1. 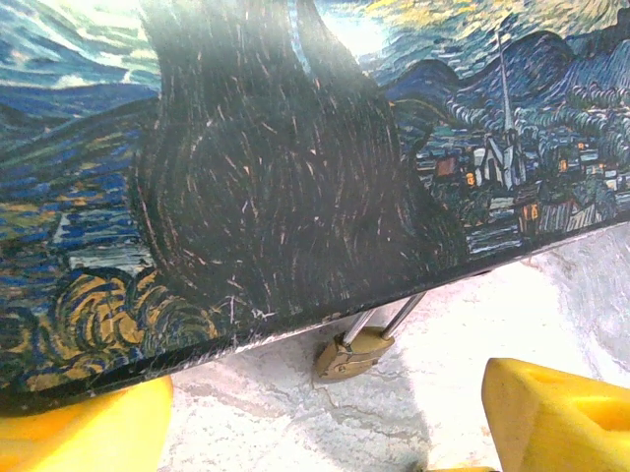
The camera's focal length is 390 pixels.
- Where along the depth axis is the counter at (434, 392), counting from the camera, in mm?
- Along the camera's viewing axis, the counter at (434, 392) is 223 millimeters out.
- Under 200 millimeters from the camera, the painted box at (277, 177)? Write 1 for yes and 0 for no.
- 1
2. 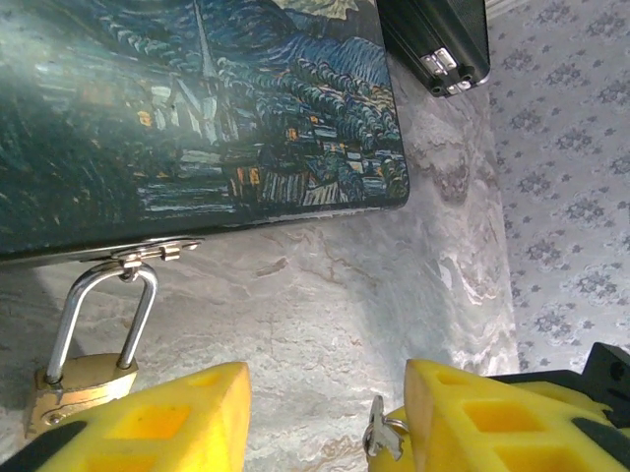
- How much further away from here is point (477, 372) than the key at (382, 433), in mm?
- How much farther point (477, 372) is than the key at (382, 433) from the camera: 318 millimeters.
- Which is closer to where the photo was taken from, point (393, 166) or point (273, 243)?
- Depth-wise, of point (393, 166) and point (273, 243), the nearer is point (393, 166).
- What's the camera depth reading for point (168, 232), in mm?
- The camera is separated from point (168, 232) by 87 millimeters.
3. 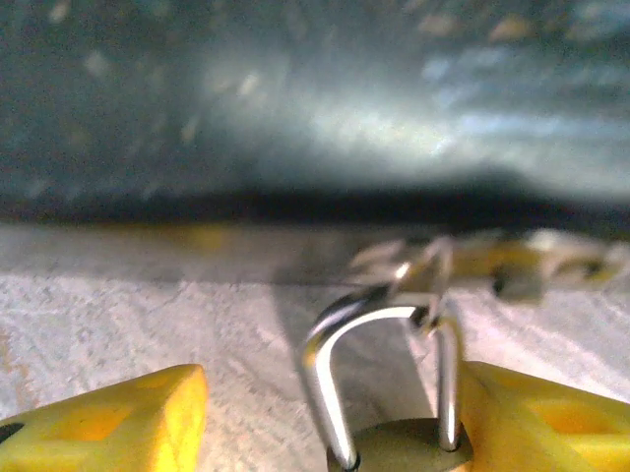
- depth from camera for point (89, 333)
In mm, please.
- The range from the camera to point (89, 333) is 107 millimeters.
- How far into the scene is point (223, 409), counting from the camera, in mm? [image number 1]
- Point (223, 409) sits 162 millimeters from the camera.
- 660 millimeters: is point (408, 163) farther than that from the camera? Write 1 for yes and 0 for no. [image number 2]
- 0
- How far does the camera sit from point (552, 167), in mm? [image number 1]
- The range from the camera to point (552, 167) is 129 millimeters.
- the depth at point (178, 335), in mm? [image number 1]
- Along the camera's viewing axis, point (178, 335) is 71 millimeters out.
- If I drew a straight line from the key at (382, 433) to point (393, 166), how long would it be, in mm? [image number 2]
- The Euclidean distance from the key at (382, 433) to point (393, 166) measures 106 millimeters.
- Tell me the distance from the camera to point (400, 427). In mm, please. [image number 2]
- The estimated depth of point (400, 427) from the camera is 112 millimeters.
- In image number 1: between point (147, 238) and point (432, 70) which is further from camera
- When point (147, 238) and point (432, 70) are compared by camera distance, the farther is point (432, 70).
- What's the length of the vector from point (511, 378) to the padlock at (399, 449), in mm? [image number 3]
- The real-world distance between point (511, 378) and the padlock at (399, 449) is approximately 28 millimeters.
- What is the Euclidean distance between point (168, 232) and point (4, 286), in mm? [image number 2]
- From point (168, 232) to point (4, 286) it is 87 millimeters.
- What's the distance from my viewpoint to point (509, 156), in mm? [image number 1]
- Point (509, 156) is at a depth of 118 millimeters.
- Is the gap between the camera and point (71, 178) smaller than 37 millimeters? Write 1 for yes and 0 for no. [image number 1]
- 0
